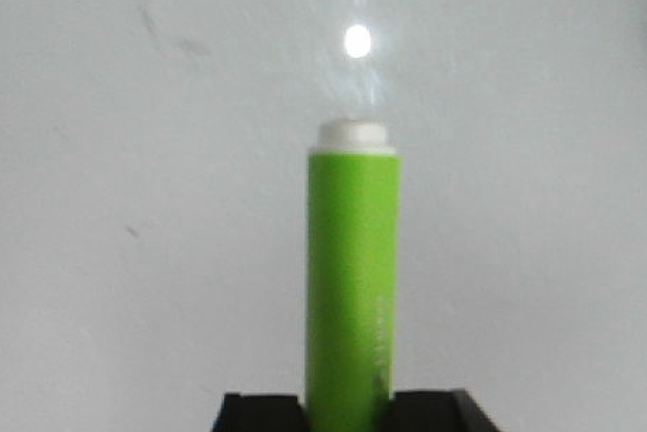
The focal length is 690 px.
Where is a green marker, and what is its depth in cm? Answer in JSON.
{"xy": [354, 168], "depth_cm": 9.8}
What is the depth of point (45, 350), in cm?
23.6
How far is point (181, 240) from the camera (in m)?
0.238
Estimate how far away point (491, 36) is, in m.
0.238
